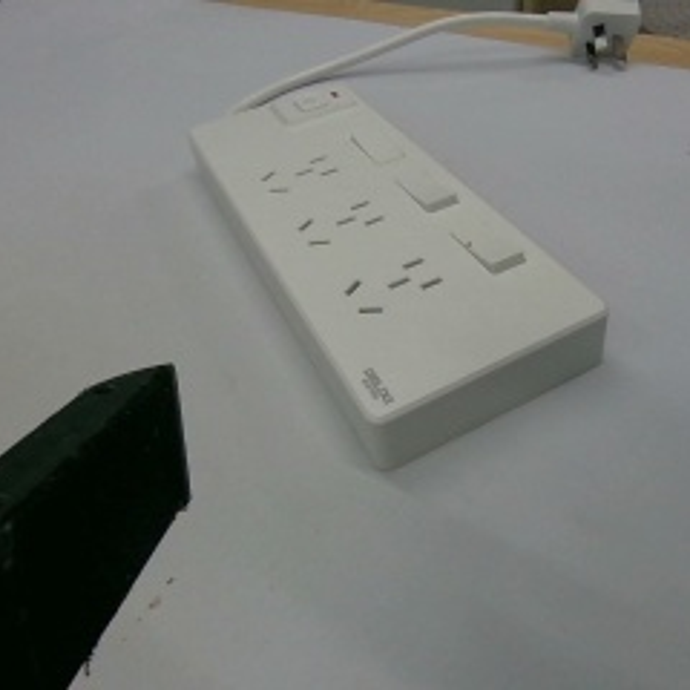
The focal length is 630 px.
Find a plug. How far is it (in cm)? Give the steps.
Position in the image: (613, 35)
Opposite edges: (576, 34), (633, 34)
Apparent size = 633 − 576 = 57 px
Real size ≈ 3.3 cm
Depth = focal length × real size ÷ apparent size = 630 × 3.3 ÷ 57 = 36.5 cm
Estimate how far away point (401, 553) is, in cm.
17.3
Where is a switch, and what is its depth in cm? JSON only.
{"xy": [429, 194], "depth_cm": 24.6}
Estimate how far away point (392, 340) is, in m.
0.196
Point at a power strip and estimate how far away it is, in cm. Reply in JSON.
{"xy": [447, 323], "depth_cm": 19.9}
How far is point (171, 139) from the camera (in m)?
0.355
